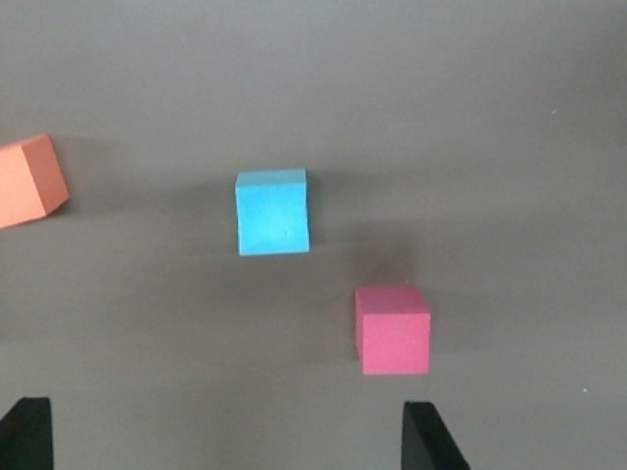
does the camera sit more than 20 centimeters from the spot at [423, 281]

yes

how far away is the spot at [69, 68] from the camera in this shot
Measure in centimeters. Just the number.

50.2

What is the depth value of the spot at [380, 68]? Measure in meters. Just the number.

0.518

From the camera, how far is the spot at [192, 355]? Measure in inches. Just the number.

23.5

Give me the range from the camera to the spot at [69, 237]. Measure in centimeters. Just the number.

55.1

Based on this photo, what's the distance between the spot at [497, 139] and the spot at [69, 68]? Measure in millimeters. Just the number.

387

